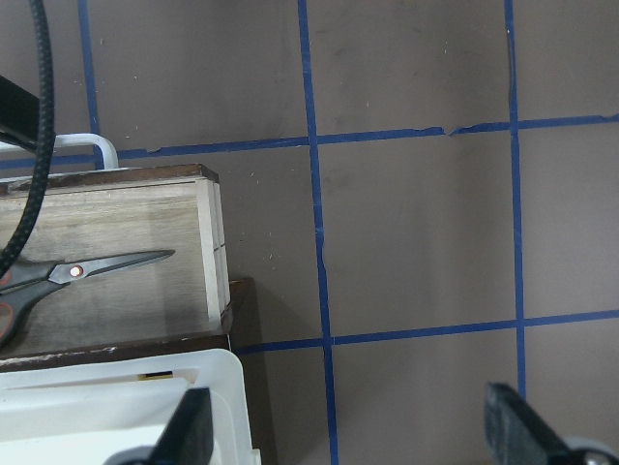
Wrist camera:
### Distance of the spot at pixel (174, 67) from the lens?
~19.8 inches.

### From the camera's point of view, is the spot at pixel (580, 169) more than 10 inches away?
Yes.

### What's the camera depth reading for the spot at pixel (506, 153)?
~20.9 inches.

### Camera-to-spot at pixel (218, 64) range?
~19.8 inches.

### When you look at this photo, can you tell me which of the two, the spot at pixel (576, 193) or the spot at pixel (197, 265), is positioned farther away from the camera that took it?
The spot at pixel (576, 193).

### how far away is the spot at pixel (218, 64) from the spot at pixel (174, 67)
~1.9 inches.

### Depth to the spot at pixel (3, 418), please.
~9.8 inches.

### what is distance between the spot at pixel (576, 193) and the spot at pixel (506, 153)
~4.0 inches.

